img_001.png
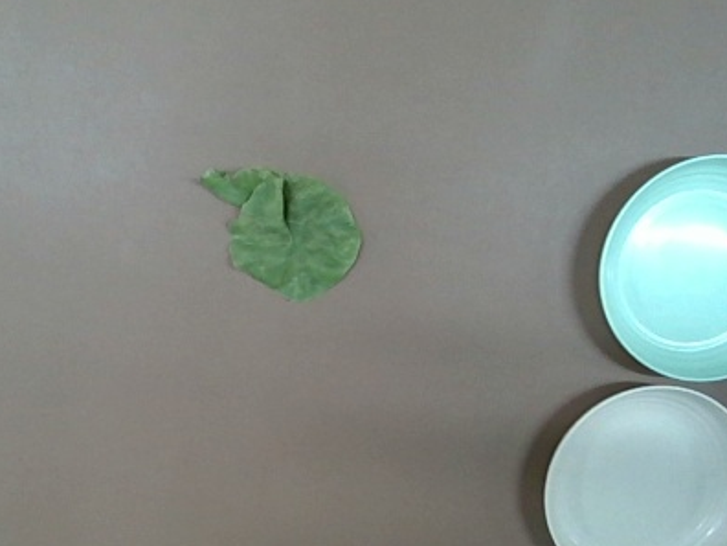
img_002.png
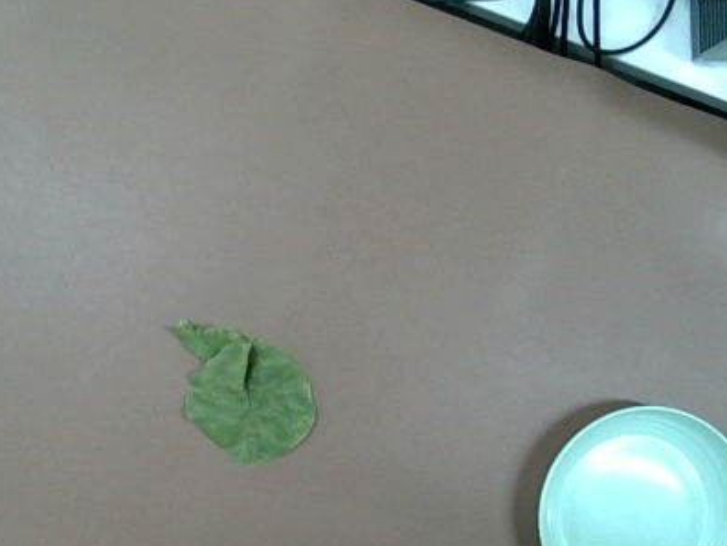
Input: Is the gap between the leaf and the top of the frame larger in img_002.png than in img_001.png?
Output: yes
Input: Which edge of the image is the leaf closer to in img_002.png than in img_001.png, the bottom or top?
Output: bottom
